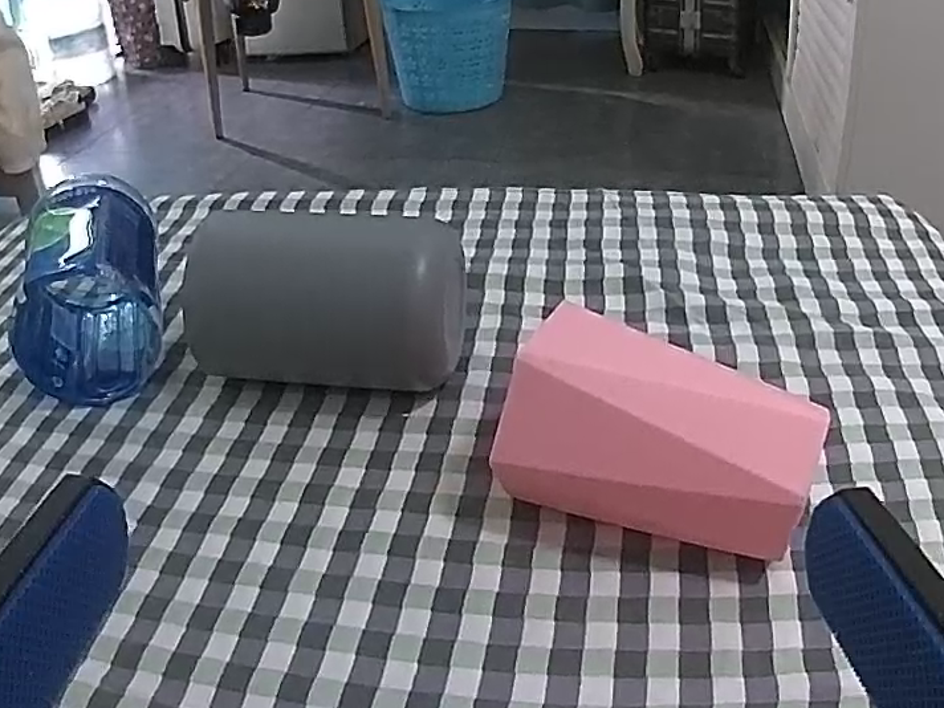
Input: How wide must the gripper open to fit around the faceted pink plastic cup in inches? Round it. Answer in a sentence.
Output: The width across the faceted pink plastic cup works out to 2 in.
Input: How far is the faceted pink plastic cup from me, looking through this camera in inches? Round it. Answer in a sentence.
Output: The faceted pink plastic cup appears at a camera distance of 9 in.
